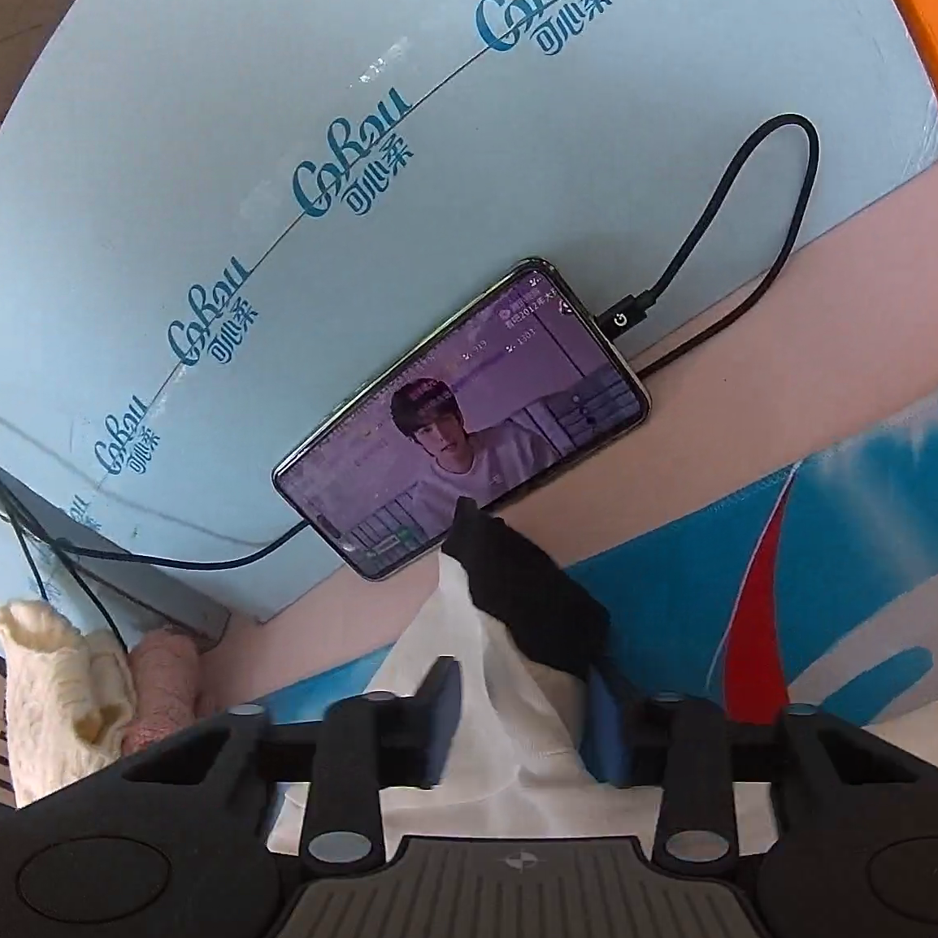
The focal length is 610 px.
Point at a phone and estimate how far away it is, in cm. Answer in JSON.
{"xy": [517, 386], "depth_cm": 22.8}
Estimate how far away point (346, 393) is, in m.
0.249
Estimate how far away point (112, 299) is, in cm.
20.5
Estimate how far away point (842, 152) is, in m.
0.184
